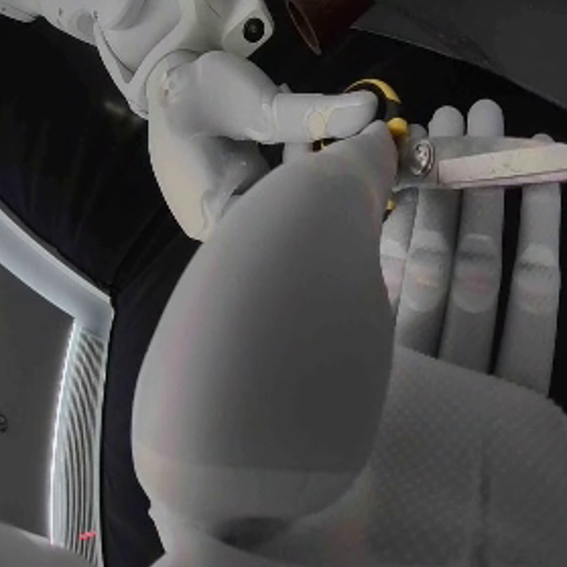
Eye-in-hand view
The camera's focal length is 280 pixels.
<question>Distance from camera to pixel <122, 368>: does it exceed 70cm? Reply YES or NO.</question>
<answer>YES</answer>
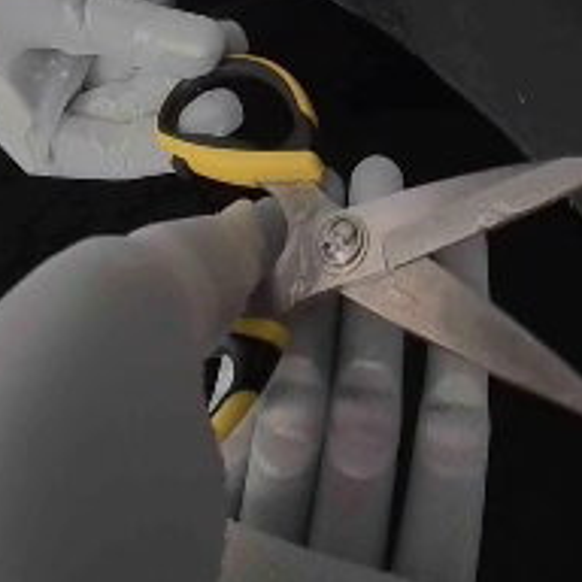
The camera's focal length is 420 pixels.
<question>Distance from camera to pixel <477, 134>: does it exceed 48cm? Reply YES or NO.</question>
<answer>NO</answer>
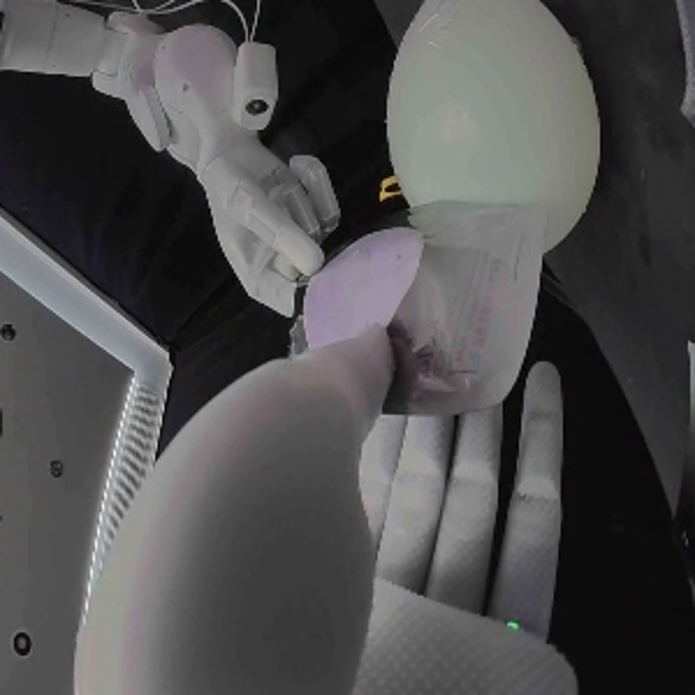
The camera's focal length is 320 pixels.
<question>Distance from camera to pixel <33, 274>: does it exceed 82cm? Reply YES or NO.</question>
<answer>YES</answer>
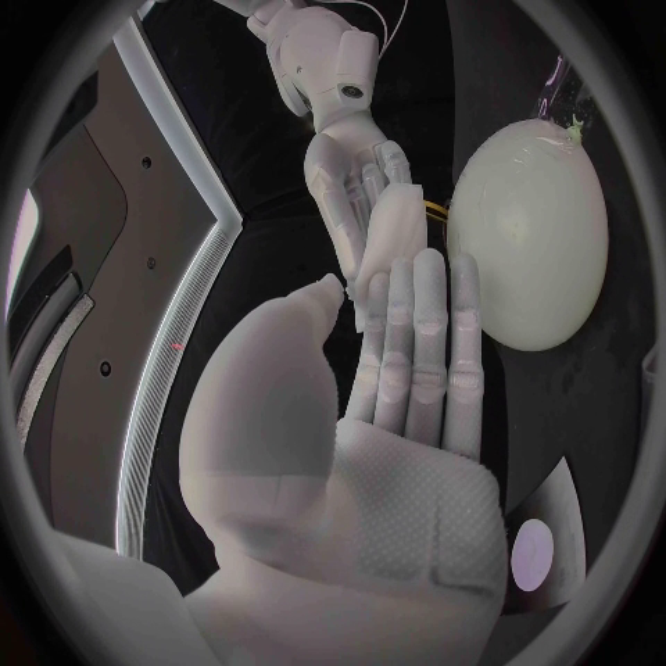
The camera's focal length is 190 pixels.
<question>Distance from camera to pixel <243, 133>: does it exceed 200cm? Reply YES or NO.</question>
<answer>NO</answer>
